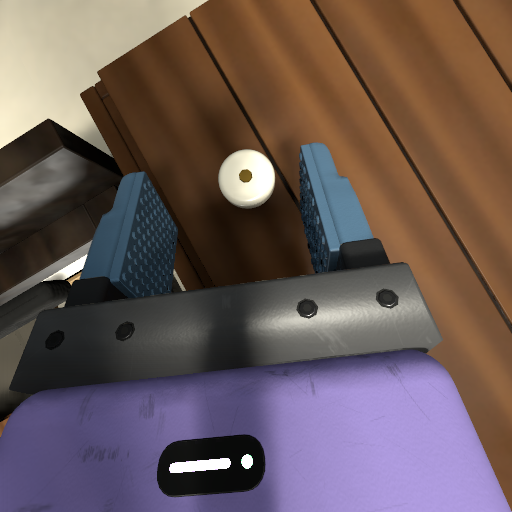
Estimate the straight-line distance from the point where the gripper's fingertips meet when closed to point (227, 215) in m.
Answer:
0.067

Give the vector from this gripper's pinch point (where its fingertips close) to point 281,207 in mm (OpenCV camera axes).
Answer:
(29, -4, 64)

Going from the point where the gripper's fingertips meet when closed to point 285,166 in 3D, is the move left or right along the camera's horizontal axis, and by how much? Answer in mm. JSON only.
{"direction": "right", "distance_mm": 32}

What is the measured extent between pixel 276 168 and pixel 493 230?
146 mm

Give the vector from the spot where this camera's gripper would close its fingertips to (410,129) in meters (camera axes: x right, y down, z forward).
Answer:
(0.113, -0.055, 0.058)

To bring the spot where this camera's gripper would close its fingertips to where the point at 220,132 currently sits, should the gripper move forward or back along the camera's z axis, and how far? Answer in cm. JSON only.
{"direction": "forward", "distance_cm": 6.8}

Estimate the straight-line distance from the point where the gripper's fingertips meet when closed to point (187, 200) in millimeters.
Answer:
79

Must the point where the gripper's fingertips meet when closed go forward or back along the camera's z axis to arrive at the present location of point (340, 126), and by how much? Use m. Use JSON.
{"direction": "forward", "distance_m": 0.061}

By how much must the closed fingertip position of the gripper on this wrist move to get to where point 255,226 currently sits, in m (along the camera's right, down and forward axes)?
(0.011, 0.009, 0.065)

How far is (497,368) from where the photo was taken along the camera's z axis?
7.04 inches

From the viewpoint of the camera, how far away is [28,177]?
0.256 meters

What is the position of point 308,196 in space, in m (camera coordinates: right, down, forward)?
(0.019, -0.022, 0.102)

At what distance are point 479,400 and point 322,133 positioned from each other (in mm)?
201

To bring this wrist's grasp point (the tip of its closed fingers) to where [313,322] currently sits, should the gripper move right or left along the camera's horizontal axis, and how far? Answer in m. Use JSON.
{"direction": "right", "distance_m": 0.024}

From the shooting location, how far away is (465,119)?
18.3 cm

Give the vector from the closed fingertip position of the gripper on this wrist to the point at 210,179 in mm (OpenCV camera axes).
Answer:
(-20, -24, 68)

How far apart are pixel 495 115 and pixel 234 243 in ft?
0.618

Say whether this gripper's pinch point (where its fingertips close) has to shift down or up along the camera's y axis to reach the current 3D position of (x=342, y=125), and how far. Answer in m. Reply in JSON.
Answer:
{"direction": "up", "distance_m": 0.059}

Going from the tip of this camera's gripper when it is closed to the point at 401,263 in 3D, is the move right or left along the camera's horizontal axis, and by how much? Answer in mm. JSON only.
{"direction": "right", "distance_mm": 46}

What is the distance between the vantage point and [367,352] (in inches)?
2.31
